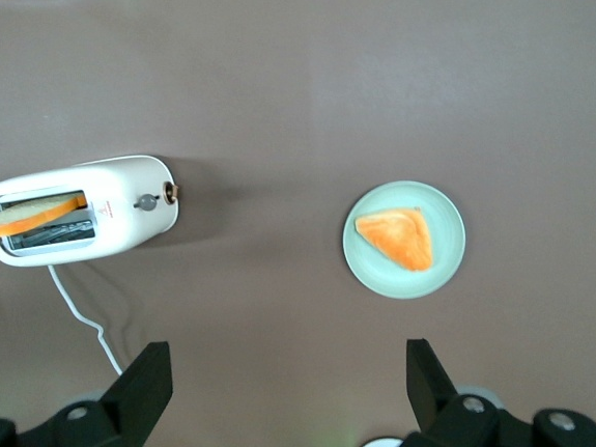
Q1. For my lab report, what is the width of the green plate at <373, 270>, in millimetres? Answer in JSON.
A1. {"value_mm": 201}

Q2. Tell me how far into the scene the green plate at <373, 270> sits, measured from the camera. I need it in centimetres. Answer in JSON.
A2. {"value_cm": 68.2}

